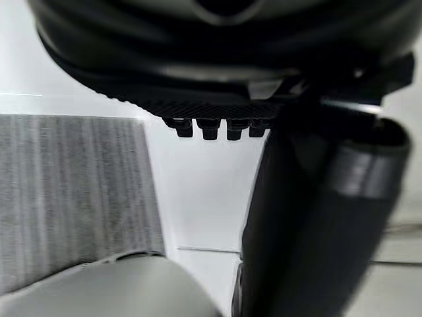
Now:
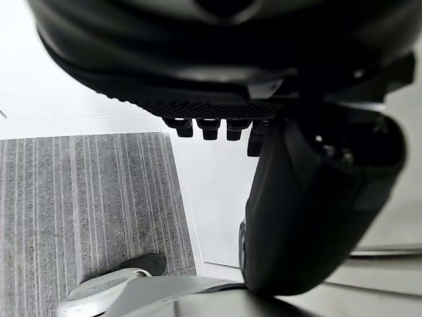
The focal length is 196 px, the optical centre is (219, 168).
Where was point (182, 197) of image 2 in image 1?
[156, 186]
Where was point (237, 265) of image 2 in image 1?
[215, 248]
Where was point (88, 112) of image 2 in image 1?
[58, 91]
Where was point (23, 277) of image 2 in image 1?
out of view
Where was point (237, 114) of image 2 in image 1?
on the gripper
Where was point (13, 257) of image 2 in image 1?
out of view
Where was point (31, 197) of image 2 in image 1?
out of view
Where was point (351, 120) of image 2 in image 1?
on the gripper
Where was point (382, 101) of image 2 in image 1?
on the gripper
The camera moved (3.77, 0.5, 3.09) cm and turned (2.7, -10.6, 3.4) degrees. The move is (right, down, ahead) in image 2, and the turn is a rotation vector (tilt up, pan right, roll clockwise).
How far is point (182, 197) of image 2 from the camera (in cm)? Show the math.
Match in image 1: (156, 186)
Lens distortion: small
Without the rotation = (156, 186) rotated by (-2.7, 10.6, -3.4) degrees = (195, 197)
Disparity in x = 195 - 182 = 13 px
Pixels from centre = 195 - 219 = -24 px
Depth = (focal length * move right - pixels from centre * move ahead) / disparity = (196 * 3.77 - (-24) * 3.09) / 13 = (738.92 - (-74.16)) / 13 = 813.08 / 13 = 62.5 cm
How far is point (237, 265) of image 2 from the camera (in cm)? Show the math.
Match in image 1: (215, 248)
Lens distortion: small
Without the rotation = (215, 248) rotated by (-2.7, 10.6, -3.4) degrees = (257, 259)
Disparity in x = 257 - 237 = 20 px
Pixels from centre = 257 - 219 = 38 px
Depth = (focal length * move right - pixels from centre * move ahead) / disparity = (196 * 3.77 - 38 * 3.09) / 20 = (738.92 - 117.42) / 20 = 621.5 / 20 = 31.1 cm
